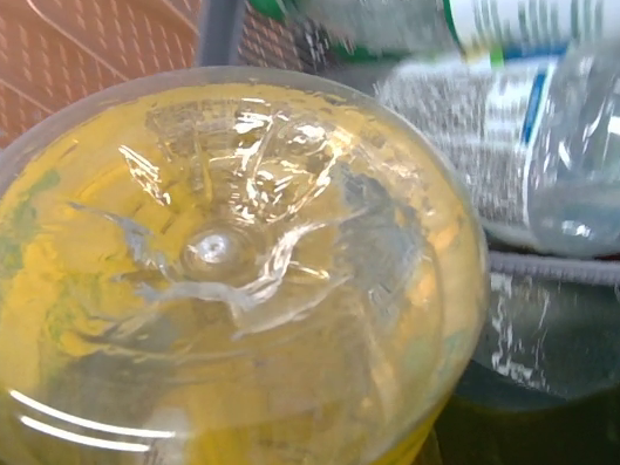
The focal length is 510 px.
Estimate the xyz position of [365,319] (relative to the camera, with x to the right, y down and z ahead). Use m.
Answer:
(0.008, 0.013, 0.078)

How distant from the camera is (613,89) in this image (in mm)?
141

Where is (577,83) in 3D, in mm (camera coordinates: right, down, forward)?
(72, -40, 143)

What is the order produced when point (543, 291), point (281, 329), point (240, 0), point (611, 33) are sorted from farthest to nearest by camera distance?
point (543, 291), point (240, 0), point (611, 33), point (281, 329)

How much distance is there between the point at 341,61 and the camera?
7.78 inches

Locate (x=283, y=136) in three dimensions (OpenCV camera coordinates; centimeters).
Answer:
(-0.5, -1.8, 9.5)

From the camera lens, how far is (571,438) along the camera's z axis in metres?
0.037

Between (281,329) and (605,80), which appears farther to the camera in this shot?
(605,80)

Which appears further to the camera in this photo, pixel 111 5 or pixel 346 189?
pixel 111 5

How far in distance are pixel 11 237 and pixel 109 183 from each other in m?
0.018

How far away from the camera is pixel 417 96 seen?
17.7cm

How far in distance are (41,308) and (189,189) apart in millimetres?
31

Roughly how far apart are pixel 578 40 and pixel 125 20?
0.428 metres

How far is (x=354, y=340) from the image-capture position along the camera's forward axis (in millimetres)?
76

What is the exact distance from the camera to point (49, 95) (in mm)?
455

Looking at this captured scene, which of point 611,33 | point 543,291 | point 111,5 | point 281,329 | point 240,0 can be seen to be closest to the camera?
point 281,329

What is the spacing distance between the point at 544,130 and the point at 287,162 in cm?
8.9

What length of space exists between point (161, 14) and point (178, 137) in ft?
1.543

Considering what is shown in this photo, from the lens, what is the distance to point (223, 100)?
0.322ft

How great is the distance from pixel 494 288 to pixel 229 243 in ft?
1.274

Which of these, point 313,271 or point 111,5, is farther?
point 111,5

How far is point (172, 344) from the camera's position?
72mm

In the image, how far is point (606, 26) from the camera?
13.5cm
